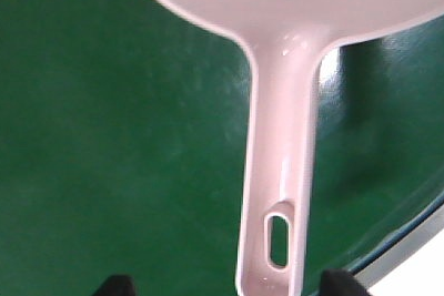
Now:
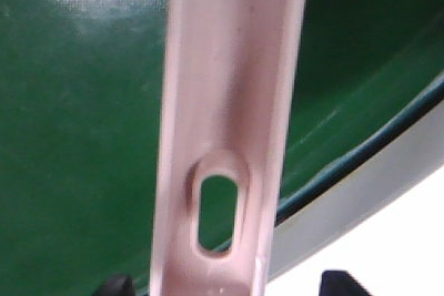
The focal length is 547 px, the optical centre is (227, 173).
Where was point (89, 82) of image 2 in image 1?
[230, 169]
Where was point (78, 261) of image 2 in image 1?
[217, 293]
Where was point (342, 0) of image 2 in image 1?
[382, 124]
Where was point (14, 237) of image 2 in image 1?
[179, 271]
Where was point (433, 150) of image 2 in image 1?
[436, 222]
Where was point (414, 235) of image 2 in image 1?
[426, 282]
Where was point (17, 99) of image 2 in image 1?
[189, 178]
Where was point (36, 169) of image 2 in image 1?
[196, 223]
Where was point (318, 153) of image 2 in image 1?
[377, 226]
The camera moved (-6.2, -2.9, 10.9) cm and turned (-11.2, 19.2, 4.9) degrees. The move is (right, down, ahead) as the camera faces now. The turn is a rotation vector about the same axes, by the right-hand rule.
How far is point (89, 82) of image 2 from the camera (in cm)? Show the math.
In image 1: (230, 169)
Lens distortion: small
Corrected for the turn = (230, 169) rotated by (11.2, -19.2, -4.9) degrees = (32, 64)
Parallax in x = 32 - 89 = -57 px
Pixels from centre = 32 - 227 = -195 px
Depth = (focal length * move right - pixels from centre * move ahead) / parallax = (547 * (-6.2) - (-195) * 10.9) / (-57) = (-3391.4 - (-2125.5)) / (-57) = -1265.9 / (-57) = 22.2 cm
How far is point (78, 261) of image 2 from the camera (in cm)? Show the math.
In image 1: (217, 293)
Lens distortion: small
Corrected for the turn = (217, 293) rotated by (11.2, -19.2, -4.9) degrees = (34, 196)
Parallax in y = 196 - 261 = -65 px
Pixels from centre = 196 - 173 = 23 px
Depth = (focal length * move down - pixels from centre * move ahead) / parallax = (547 * (-2.9) - 23 * 10.9) / (-65) = (-1586.3 - 250.7) / (-65) = -1837 / (-65) = 28.3 cm
